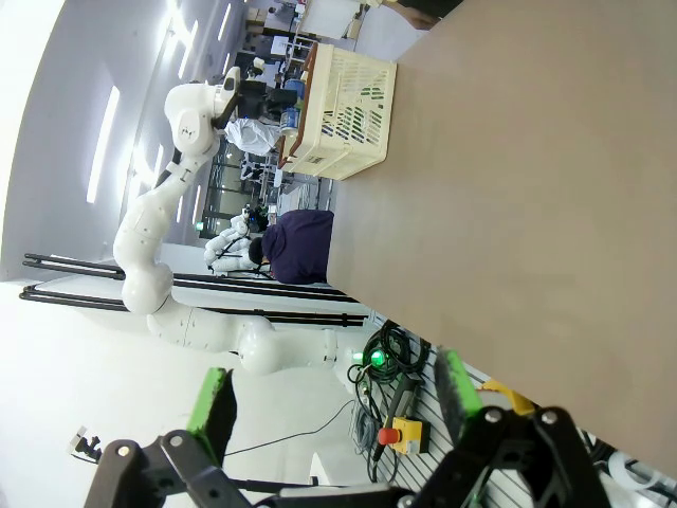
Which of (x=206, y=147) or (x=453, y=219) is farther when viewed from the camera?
(x=206, y=147)

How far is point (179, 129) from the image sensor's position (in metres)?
0.808

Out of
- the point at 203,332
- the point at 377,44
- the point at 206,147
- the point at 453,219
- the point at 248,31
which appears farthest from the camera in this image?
the point at 248,31

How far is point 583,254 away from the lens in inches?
12.18

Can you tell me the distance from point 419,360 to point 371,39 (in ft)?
12.138

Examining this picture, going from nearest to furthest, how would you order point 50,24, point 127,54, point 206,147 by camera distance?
point 206,147
point 50,24
point 127,54

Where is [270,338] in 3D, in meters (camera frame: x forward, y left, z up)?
(0.955, 0.175, -0.196)

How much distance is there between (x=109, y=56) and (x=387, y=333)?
289.3cm

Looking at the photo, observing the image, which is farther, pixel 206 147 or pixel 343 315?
pixel 343 315

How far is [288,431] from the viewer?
4.485 feet

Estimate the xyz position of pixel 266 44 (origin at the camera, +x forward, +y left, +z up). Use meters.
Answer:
(4.902, 1.059, 3.164)

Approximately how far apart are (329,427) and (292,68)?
4655 millimetres

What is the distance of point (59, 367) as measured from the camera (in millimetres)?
1296

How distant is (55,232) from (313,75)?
7.509 ft

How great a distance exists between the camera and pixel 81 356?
1.358 metres

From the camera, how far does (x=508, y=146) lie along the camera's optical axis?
43.4 centimetres

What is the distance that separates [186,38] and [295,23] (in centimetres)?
183.0

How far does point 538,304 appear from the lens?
361 millimetres

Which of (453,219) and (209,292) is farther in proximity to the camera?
(209,292)

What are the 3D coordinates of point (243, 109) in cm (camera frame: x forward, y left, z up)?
(82.9, 22.2, 35.6)

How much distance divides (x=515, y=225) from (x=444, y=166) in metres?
0.209

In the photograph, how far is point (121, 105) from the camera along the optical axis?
8.766 feet

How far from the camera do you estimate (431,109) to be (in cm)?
64.7
